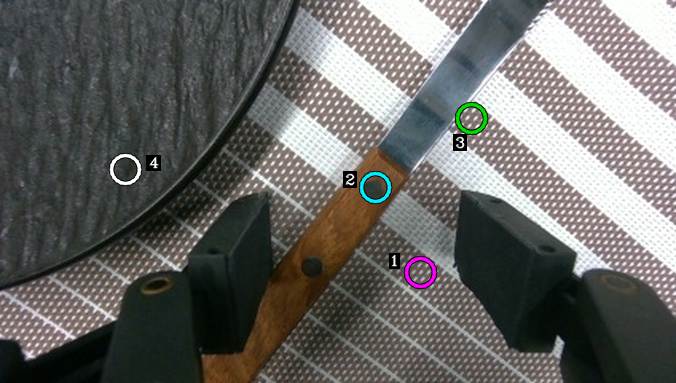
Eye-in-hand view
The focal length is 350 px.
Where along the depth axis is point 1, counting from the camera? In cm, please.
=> Around 11.5 centimetres.
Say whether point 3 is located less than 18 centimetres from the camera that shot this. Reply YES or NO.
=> YES
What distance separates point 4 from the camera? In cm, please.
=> The depth is 8.9 centimetres.
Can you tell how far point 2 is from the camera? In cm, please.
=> Its depth is about 9.9 centimetres.
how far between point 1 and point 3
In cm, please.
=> Close to 5.2 centimetres.
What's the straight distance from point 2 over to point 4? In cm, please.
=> Somewhere around 6.7 centimetres.
